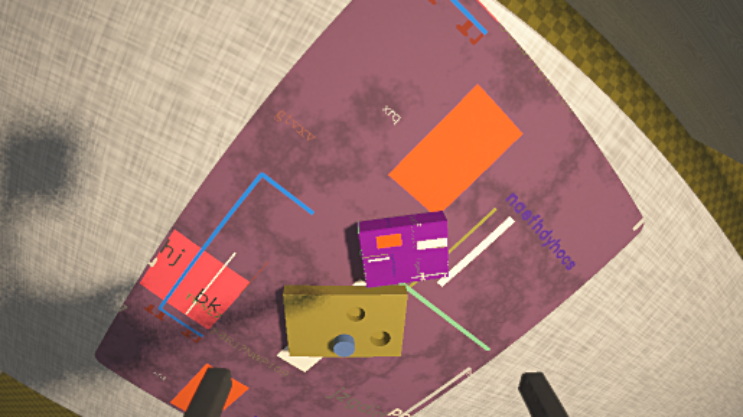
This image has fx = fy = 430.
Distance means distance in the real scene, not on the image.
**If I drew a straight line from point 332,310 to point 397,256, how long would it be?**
2.4 in

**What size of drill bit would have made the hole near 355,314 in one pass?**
0.5 in

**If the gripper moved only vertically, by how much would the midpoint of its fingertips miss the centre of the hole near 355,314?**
3.1 in

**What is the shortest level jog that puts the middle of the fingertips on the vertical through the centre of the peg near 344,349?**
4.1 in

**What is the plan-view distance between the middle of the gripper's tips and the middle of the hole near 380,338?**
4.0 in

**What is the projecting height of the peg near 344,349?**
0.3 in

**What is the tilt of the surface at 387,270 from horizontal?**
0 degrees

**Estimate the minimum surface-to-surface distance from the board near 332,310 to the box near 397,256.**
0.3 in

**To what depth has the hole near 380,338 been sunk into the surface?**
0.3 in

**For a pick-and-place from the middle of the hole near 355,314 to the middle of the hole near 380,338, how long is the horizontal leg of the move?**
1.2 in

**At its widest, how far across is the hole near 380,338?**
0.6 in

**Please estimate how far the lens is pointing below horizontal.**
65 degrees

